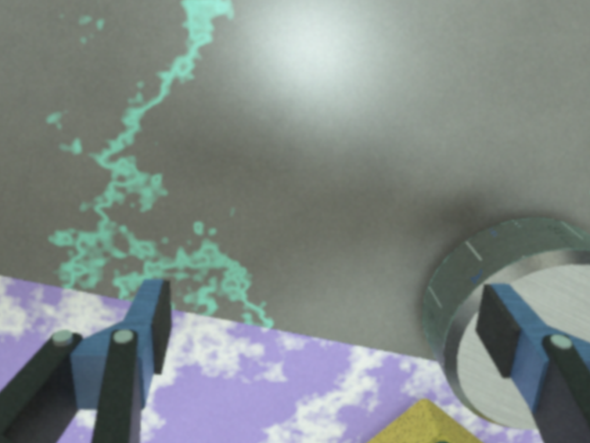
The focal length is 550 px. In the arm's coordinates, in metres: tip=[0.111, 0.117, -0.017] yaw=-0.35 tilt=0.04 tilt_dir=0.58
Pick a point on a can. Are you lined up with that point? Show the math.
Can: pixel (550, 284)
Going straight down, the gripper lands at: (303, 217)
Error right in the image: about 0.088 m
Error up in the image: about -0.010 m
Image right, in the arm's axes = (cos(yaw), sin(yaw)) = (cos(-0.35), sin(-0.35)) = (0.939, -0.343)
Image up, in the arm's axes = (-sin(yaw), cos(yaw)) = (0.343, 0.939)
Move = error right * image right + error up * image up = 0.088 * (0.939, -0.343) + (-0.010) * (0.343, 0.939) = (0.079, -0.040) m
New position = tip + move = (0.111, 0.117) + (0.079, -0.040) = (0.190, 0.077) m
Distance to move = sqrt(0.079^2 + (-0.040)^2) = 0.089 m
Lined up (within 0.02 m)? 0.089 >= 0.02, so no
